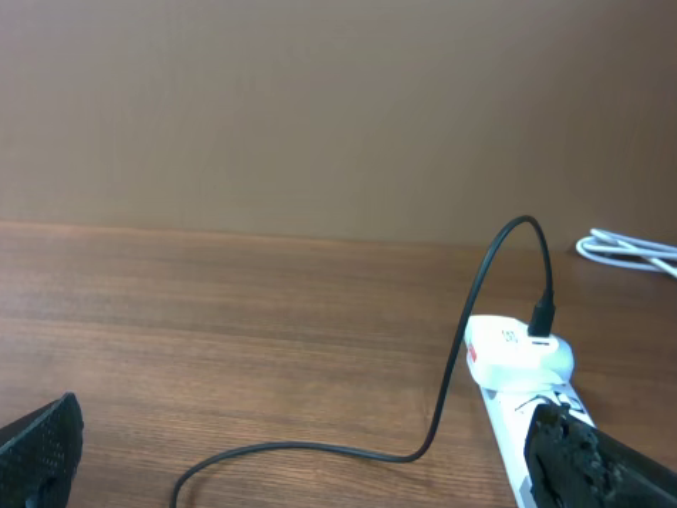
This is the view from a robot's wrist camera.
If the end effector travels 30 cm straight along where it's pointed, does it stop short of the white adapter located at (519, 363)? No
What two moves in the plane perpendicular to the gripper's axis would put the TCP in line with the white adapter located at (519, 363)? Right by 15.1 cm, then down by 13.5 cm
